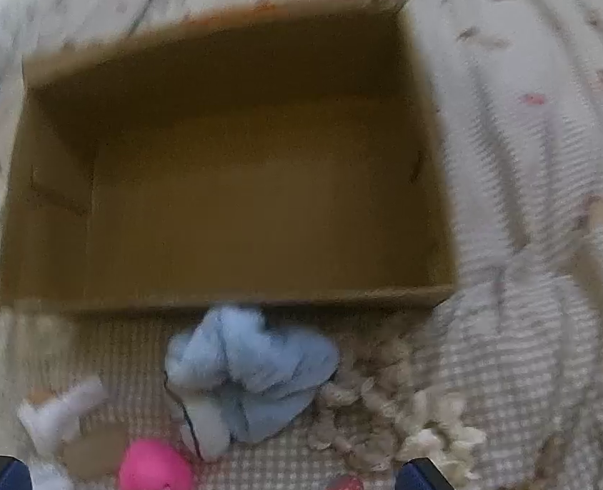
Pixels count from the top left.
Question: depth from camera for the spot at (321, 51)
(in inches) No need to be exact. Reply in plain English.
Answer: The spot at (321, 51) lies at roughly 12 inches from the camera.

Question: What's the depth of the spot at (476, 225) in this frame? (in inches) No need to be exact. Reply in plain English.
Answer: The camera sees the spot at (476, 225) at a depth of 12 inches.

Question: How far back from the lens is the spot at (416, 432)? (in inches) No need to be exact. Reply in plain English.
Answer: Measured from the camera, the spot at (416, 432) is 9 inches away.

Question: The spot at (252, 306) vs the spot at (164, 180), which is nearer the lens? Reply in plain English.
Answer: Of the spot at (252, 306) and the spot at (164, 180), nearest the camera position is the spot at (252, 306).

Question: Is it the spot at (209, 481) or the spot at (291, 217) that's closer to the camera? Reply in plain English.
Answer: Of the spot at (209, 481) and the spot at (291, 217), nearest the camera position is the spot at (209, 481).

